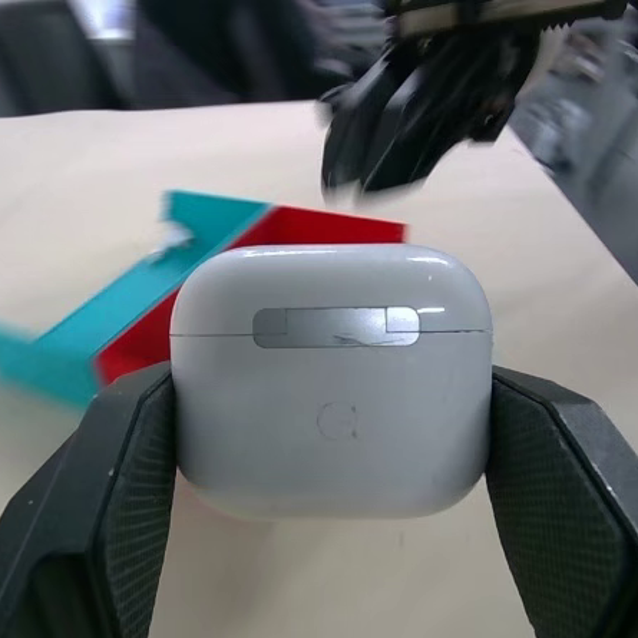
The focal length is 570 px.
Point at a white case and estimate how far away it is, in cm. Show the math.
Pixel: (333, 376)
Edges: (174, 380), (491, 380)
Size in pixels = 491 − 174 = 317 px
True size ≈ 5.1 cm
Distance = focal length × true size ÷ size in pixels = 570 × 5.1 ÷ 317 = 9.2 cm
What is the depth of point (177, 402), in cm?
9.4
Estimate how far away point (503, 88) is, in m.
0.201
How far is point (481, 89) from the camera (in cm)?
19.7
